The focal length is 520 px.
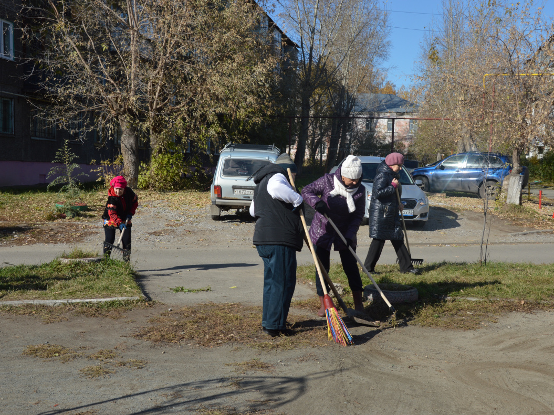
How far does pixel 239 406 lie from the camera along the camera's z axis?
351 cm

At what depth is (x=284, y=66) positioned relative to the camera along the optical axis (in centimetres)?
2893

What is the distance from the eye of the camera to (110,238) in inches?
297

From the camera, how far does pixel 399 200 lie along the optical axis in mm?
7511

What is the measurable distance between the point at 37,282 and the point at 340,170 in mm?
4148

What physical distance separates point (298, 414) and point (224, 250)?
272 inches

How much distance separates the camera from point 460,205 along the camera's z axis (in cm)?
1652

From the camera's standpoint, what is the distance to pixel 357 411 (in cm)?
354

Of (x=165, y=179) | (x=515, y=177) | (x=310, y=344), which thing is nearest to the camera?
(x=310, y=344)

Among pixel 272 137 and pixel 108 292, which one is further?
pixel 272 137

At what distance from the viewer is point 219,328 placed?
5.29 m

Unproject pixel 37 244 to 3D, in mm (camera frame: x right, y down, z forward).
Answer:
(-4702, 721, 10219)

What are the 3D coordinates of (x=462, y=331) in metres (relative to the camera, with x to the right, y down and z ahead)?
(1.95, 1.30, 5.41)

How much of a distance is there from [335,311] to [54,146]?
2002cm

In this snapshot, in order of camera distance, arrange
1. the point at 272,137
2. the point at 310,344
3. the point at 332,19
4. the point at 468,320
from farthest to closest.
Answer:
the point at 332,19 > the point at 272,137 > the point at 468,320 > the point at 310,344

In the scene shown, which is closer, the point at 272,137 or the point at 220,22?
the point at 220,22

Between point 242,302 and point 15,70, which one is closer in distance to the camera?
point 242,302

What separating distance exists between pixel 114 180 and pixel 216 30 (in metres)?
12.6

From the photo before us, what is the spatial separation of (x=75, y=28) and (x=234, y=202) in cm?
997

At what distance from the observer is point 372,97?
4824cm

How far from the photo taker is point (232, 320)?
556 cm

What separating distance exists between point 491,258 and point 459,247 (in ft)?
4.84

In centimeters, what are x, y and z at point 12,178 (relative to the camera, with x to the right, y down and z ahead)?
(-988, -108, 1949)
